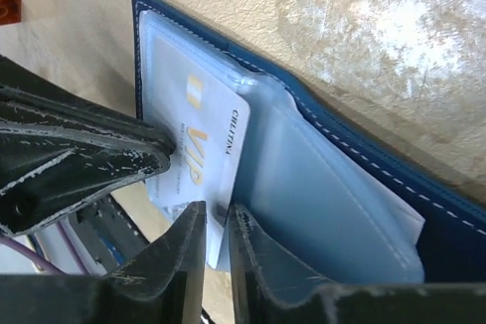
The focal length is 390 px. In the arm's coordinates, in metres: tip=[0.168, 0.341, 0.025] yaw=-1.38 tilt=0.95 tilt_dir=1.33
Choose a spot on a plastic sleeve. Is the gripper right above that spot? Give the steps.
Plastic sleeve: pixel (320, 188)
Going straight down, the gripper lands at: (214, 210)
Offset right in the picture ≈ 0.040 m
Offset up in the picture ≈ 0.028 m
Picture right, in the arm's axes = (cos(yaw), sin(yaw)) = (cos(-1.38), sin(-1.38)) = (0.190, -0.982)
Picture up, in the arm's axes = (-sin(yaw), cos(yaw)) = (0.982, 0.190)
Move = offset right · picture right + offset up · picture up = 0.040 · (0.190, -0.982) + 0.028 · (0.982, 0.190) = (0.035, -0.034) m
New position = tip + move = (0.168, 0.341) + (0.035, -0.034) = (0.203, 0.307) m
Distance to move = √(0.035² + (-0.034)²) = 0.049 m
Lined up (within 0.02 m)? 0.049 ≥ 0.02, so no
